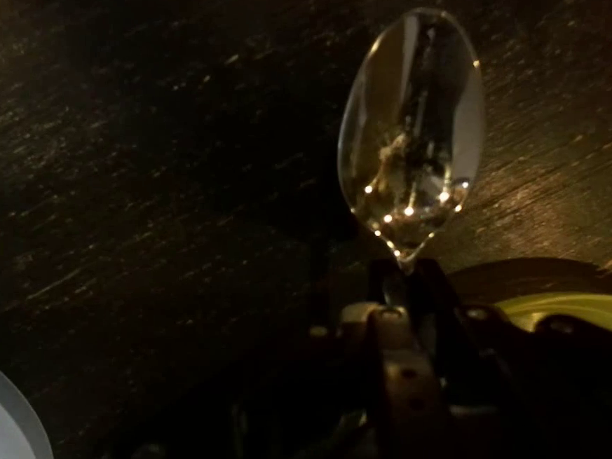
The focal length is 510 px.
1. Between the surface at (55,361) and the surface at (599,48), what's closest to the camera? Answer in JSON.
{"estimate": "surface at (599,48)"}
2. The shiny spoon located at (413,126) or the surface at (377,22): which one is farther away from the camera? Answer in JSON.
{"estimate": "surface at (377,22)"}
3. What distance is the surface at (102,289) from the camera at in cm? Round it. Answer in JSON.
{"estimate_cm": 21}
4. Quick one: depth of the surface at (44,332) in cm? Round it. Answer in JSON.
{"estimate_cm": 22}
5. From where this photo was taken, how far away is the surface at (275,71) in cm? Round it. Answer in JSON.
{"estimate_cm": 19}
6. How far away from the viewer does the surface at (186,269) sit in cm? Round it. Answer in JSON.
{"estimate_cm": 21}
